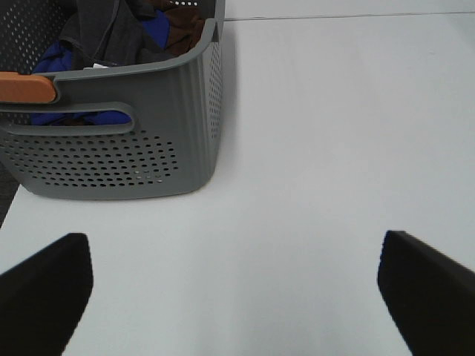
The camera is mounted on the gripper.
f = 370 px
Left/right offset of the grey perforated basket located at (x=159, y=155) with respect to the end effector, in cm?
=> left 7.4 centimeters
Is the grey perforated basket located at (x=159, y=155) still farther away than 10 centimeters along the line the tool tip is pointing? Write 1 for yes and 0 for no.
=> 1
